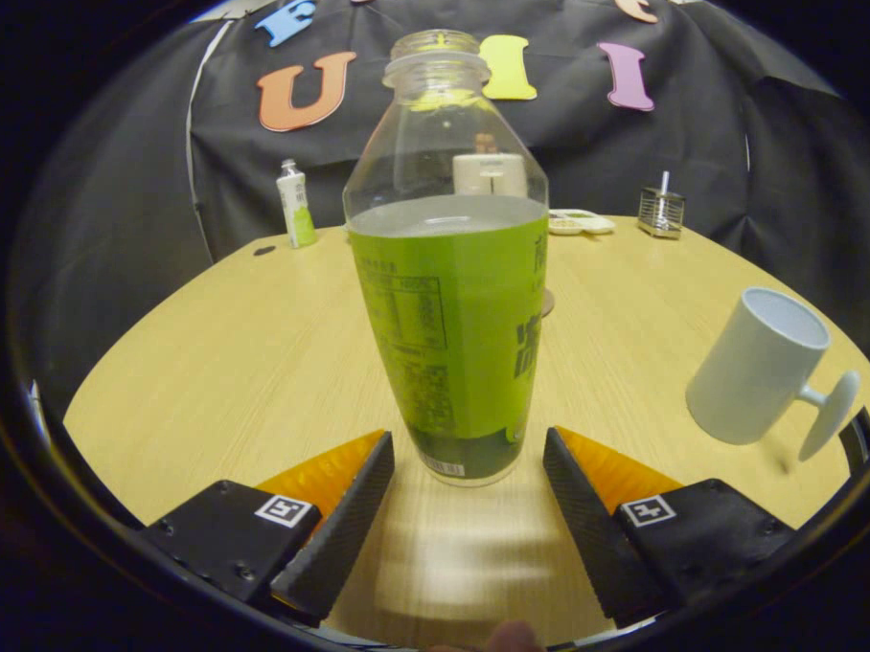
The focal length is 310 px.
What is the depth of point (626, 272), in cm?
37.1
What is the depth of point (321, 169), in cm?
65.0
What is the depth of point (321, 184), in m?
0.672
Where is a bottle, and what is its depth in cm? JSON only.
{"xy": [446, 198], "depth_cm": 6.9}
